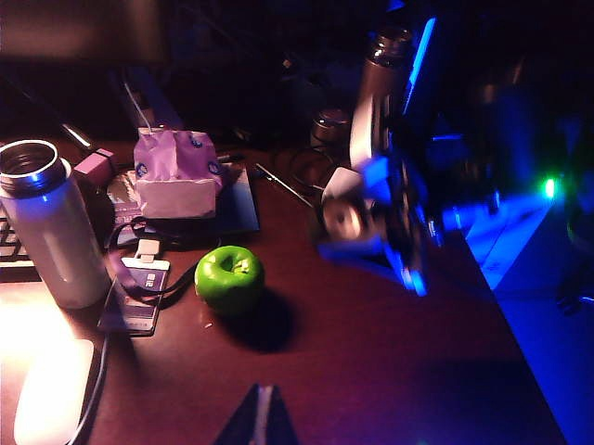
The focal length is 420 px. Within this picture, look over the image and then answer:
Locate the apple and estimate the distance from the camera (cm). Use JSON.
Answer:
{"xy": [228, 276], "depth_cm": 47.0}

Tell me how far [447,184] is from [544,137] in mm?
76

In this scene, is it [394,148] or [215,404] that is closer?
[394,148]

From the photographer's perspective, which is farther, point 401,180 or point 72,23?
point 72,23

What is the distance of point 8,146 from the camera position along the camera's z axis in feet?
1.284

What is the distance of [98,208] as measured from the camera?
1.887ft

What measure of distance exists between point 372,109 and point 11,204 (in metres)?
0.329

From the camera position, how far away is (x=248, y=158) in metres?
0.736

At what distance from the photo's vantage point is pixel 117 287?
0.520 m

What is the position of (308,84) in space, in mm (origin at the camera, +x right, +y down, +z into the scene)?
(7, -254, 772)

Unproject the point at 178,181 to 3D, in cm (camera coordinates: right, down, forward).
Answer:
(-16.3, -5.5, 54.5)

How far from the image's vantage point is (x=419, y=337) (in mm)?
520

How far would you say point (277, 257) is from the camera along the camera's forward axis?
1.929ft

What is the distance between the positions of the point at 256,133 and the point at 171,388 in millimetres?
466

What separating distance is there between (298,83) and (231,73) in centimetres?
21.9

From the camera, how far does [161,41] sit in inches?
24.73

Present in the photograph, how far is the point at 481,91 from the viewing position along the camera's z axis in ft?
1.057

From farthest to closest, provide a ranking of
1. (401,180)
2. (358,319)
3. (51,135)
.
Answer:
1. (51,135)
2. (358,319)
3. (401,180)
